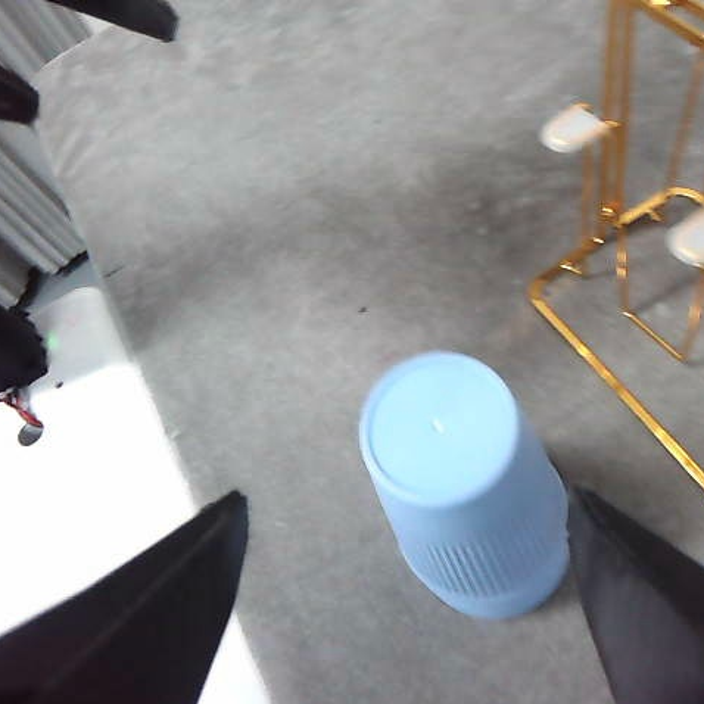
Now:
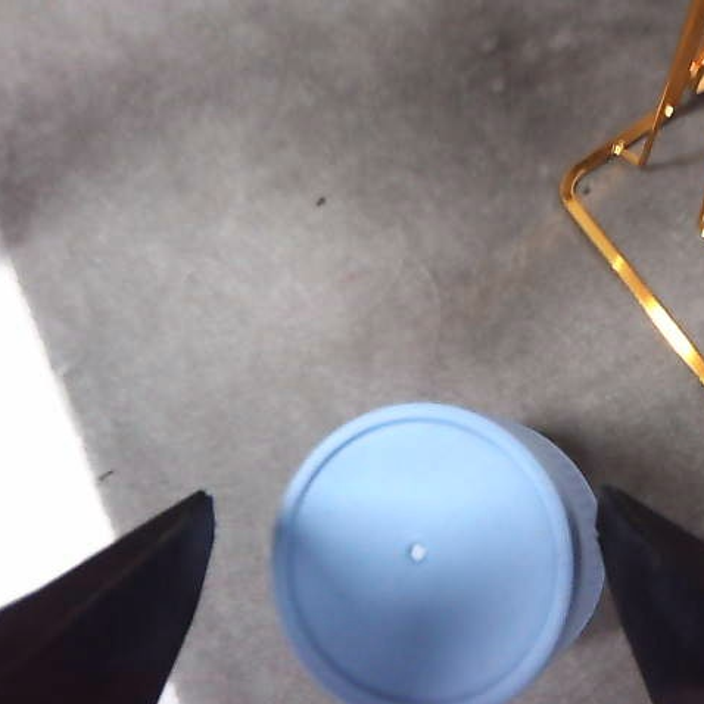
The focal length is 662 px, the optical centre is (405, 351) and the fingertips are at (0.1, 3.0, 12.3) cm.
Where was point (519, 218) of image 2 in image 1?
[502, 313]
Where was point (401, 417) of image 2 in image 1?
[420, 364]
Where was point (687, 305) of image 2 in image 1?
[621, 364]
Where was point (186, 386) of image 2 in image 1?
[266, 439]
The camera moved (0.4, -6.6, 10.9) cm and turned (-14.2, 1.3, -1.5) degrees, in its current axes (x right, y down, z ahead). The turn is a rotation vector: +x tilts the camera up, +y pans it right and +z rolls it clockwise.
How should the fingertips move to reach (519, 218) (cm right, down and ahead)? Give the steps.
In image 1: (502, 313)
Lens distortion: small
Without the rotation = (502, 313) rotated by (14.2, -1.3, 1.5) degrees = (494, 145)
Disparity in y = 145 - 218 = -73 px
Pixels from centre = 145 - 351 = -206 px
Depth = (focal length · move down - pixels from centre · move ahead) / disparity = (662 · (-6.6) - (-206) · 10.9) / (-73) = (-4369.2 - (-2245.4)) / (-73) = -2123.8 / (-73) = 29.1 cm
Right of the camera = (x - centre x) · depth / focal length = (519 - 405) · 29.1 / 662 = 5.0 cm
Down from the camera = (y - centre y) · depth / focal length = (218 - 351) · 29.1 / 662 = -5.8 cm
From the fingertips = (right, down, depth) - fingertips = (5.0, -5.8, 29.1) - (0.1, 3.0, 12.3) = (4.9, -8.8, 16.8) cm
If I closed now, would that point be between the fingertips? no
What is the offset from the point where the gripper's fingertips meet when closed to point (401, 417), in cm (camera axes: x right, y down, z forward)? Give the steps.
In image 1: (420, 364)
Lens distortion: small
Without the rotation = (420, 364) rotated by (14.2, -1.3, 1.5) degrees = (407, 197)
Disparity in y = 197 - 417 = -220 px
Pixels from centre = 197 - 351 = -154 px
Depth = (focal length · move down - pixels from centre · move ahead) / disparity = (662 · (-6.6) - (-154) · 10.9) / (-220) = (-4369.2 - (-1678.6)) / (-220) = -2690.6 / (-220) = 12.2 cm
Right of the camera = (x - centre x) · depth / focal length = (401 - 405) · 12.2 / 662 = -0.1 cm
Down from the camera = (y - centre y) · depth / focal length = (417 - 351) · 12.2 / 662 = 1.2 cm
From the fingertips = (right, down, depth) - fingertips = (-0.1, 1.2, 12.2) - (0.1, 3.0, 12.3) = (-0.2, -1.8, -0.1) cm
If I closed now, would that point be between the fingertips? maybe
